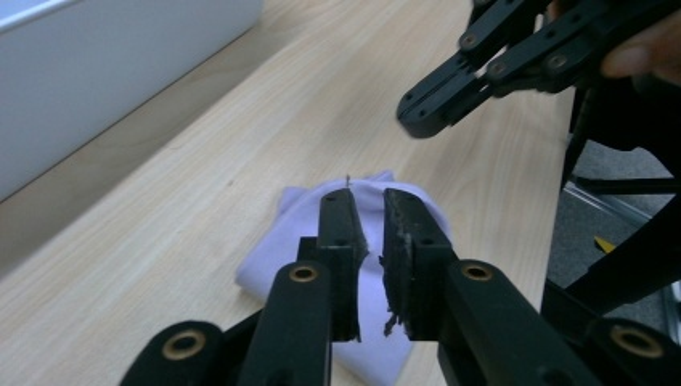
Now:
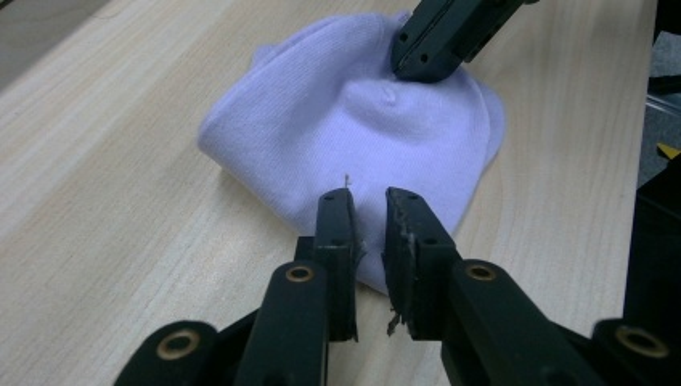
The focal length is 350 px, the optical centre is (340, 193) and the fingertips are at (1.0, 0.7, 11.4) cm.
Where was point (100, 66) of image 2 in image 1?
[168, 187]
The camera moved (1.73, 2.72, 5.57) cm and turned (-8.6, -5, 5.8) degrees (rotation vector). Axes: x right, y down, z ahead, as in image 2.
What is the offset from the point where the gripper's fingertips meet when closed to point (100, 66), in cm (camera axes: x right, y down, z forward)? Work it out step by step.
In image 1: (168, 187)
Lens distortion: small
Corrected for the turn = (168, 187) rotated by (8.6, 5, -5.8) degrees = (201, 151)
Parallax in x = 201 - 100 = 101 px
Pixels from centre = 201 - 340 = -139 px
Depth = (focal length * move right - pixels from centre * move ahead) / parallax = (350 * 1.73 - (-139) * 5.57) / 101 = (605.5 - (-774.23)) / 101 = 1379.73 / 101 = 13.7 cm
Right of the camera = (x - centre x) * depth / focal length = (100 - 340) * 13.7 / 350 = -9.4 cm
Down from the camera = (y - centre y) * depth / focal length = (66 - 193) * 13.7 / 350 = -5.0 cm
Offset = (right, down, depth) - fingertips = (-9.4, -5.0, 13.7) - (1.0, 0.7, 11.4) = (-10.4, -5.7, 2.3) cm
Would closing now pinch that exact spot? no
